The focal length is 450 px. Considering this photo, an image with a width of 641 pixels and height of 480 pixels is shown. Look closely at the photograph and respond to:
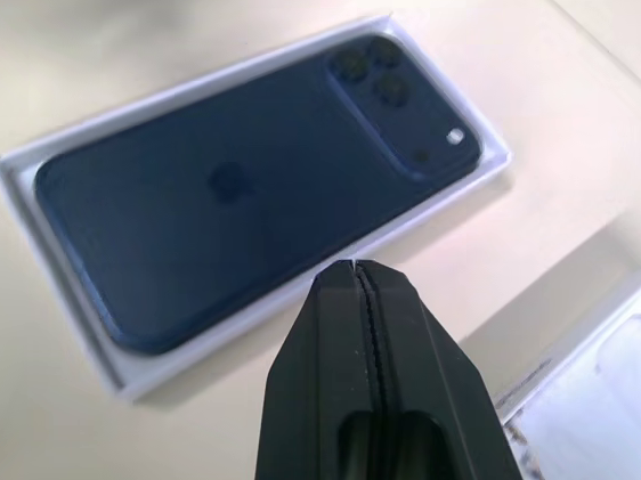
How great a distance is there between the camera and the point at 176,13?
20.0 cm

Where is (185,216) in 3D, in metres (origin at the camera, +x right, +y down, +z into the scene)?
(-0.047, -0.008, 0.156)

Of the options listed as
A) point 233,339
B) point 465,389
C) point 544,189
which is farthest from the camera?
point 544,189

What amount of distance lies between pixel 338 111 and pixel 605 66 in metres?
0.149

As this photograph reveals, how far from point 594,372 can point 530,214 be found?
0.209 ft

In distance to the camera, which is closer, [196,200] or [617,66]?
[196,200]

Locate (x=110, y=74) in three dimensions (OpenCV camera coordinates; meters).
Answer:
(-0.086, -0.068, 0.182)

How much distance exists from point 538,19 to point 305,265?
0.617ft

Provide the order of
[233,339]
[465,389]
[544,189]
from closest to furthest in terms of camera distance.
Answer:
[465,389] → [233,339] → [544,189]

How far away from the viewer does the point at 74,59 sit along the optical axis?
18.3 cm

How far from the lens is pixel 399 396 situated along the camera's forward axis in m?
0.059

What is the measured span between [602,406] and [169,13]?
0.233m

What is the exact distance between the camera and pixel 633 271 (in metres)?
0.180

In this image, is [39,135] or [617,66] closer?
[39,135]

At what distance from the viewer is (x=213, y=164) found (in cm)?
16.7

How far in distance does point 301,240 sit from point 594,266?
0.117m

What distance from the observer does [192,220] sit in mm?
156

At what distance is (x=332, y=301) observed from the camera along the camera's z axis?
0.075 metres

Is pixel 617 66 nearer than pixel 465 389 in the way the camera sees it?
No

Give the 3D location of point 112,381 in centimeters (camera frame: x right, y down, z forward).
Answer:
(-6.3, 4.3, 13.4)

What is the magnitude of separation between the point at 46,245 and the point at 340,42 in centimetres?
14.7

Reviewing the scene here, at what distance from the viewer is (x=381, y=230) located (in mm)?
170

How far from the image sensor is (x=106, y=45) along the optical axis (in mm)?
188
